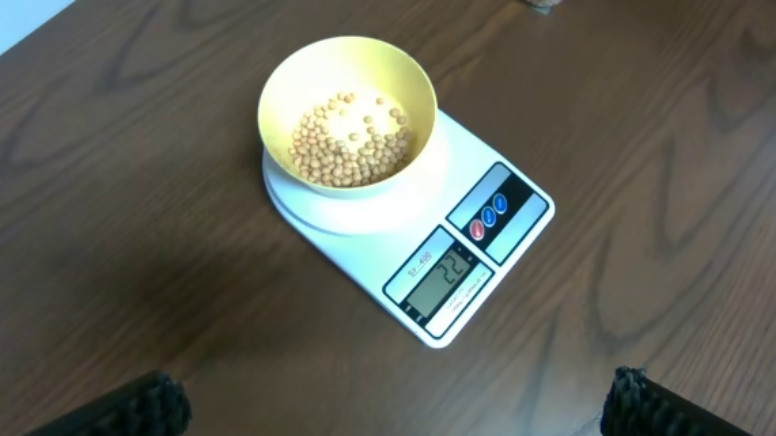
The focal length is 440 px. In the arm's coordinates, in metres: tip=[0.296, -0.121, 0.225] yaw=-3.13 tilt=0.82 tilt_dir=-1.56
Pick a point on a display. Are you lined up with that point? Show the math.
Display: pixel (439, 283)
Where the gripper would land if lowered straight down: (396, 408)
Error right in the picture ≈ 0.031 m
Error up in the picture ≈ 0.086 m
Picture right, in the arm's axes = (cos(yaw), sin(yaw)) = (cos(-3.13), sin(-3.13)) = (-1.000, -0.012)
Picture up, in the arm's axes = (-sin(yaw), cos(yaw)) = (0.012, -1.000)
Move = error right × picture right + error up × picture up = 0.031 × (-1.000, -0.012) + 0.086 × (0.012, -1.000) = (-0.030, -0.086) m
Target = tip + move = (0.296, -0.121) + (-0.030, -0.086) = (0.266, -0.207) m
Distance to move = √((-0.030)² + (-0.086)²) = 0.091 m
Lined up (within 0.02 m)? 0.091 ≥ 0.02, so no
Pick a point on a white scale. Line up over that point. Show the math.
White scale: pixel (427, 242)
Where the gripper would land if lowered straight down: (396, 408)
Error right in the picture ≈ 0.021 m
Error up in the picture ≈ 0.117 m
Picture right, in the arm's axes = (cos(yaw), sin(yaw)) = (cos(-3.13), sin(-3.13)) = (-1.000, -0.012)
Picture up, in the arm's axes = (-sin(yaw), cos(yaw)) = (0.012, -1.000)
Move = error right × picture right + error up × picture up = 0.021 × (-1.000, -0.012) + 0.117 × (0.012, -1.000) = (-0.020, -0.117) m
Target = tip + move = (0.296, -0.121) + (-0.020, -0.117) = (0.276, -0.238) m
Distance to move = √((-0.020)² + (-0.117)²) = 0.119 m
Lined up to begin with (within 0.02 m)? 0.119 ≥ 0.02, so no
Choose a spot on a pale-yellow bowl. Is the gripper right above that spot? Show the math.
Pale-yellow bowl: pixel (343, 63)
Where the gripper would land if lowered straight down: (396, 408)
Error right in the picture ≈ -0.041 m
Error up in the picture ≈ 0.237 m
Picture right, in the arm's axes = (cos(yaw), sin(yaw)) = (cos(-3.13), sin(-3.13)) = (-1.000, -0.012)
Picture up, in the arm's axes = (-sin(yaw), cos(yaw)) = (0.012, -1.000)
Move = error right × picture right + error up × picture up = -0.041 × (-1.000, -0.012) + 0.237 × (0.012, -1.000) = (0.044, -0.237) m
Target = tip + move = (0.296, -0.121) + (0.044, -0.237) = (0.340, -0.358) m
Distance to move = √(0.044² + (-0.237)²) = 0.241 m
Lined up (within 0.02 m)? 0.241 ≥ 0.02, so no
